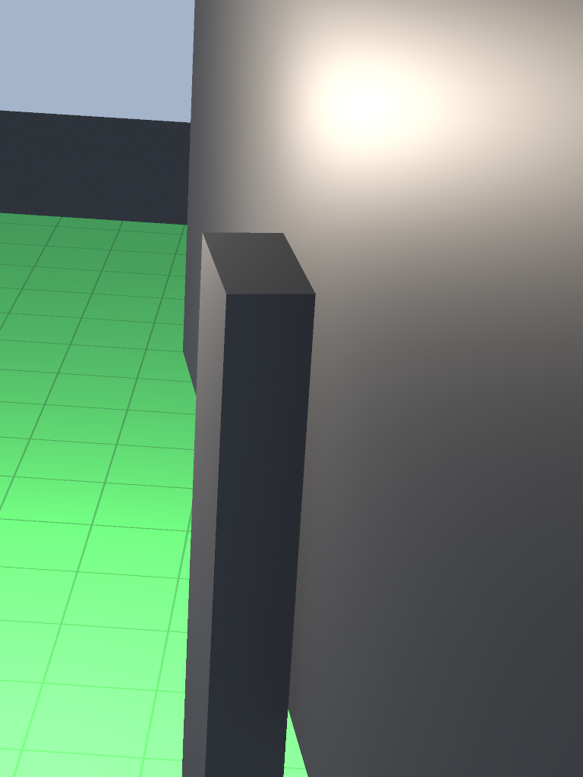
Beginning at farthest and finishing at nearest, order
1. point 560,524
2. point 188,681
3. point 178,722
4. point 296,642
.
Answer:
point 178,722 → point 188,681 → point 296,642 → point 560,524

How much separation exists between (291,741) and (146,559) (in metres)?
0.18

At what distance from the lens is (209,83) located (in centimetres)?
69.3

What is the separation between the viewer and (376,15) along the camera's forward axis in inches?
15.57

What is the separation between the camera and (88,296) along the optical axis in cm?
126.6

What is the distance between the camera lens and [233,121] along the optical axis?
62.7 cm

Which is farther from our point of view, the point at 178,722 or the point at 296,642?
the point at 178,722

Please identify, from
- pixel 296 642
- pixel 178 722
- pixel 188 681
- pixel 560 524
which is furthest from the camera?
pixel 178 722

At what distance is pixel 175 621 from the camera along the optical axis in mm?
840

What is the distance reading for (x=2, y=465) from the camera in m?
0.99

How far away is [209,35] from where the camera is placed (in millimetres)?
691

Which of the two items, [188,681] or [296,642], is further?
[188,681]

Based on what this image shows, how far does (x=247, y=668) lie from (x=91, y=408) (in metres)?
0.58

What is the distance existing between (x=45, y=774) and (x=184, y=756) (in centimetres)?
15.8

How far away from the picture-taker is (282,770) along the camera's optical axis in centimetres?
52.7

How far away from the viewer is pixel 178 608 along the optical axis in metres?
0.85

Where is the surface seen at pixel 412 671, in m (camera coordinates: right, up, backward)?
(0.027, -0.062, -0.370)

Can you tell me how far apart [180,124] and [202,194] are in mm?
4404

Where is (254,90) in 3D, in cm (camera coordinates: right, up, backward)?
(-1.3, 10.2, -57.6)

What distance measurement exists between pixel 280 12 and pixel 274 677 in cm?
20.6

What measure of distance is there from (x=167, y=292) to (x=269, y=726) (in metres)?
0.79

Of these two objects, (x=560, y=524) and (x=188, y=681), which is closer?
(x=560, y=524)

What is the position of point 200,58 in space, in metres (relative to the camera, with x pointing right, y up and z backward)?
(-0.039, 0.141, -0.719)
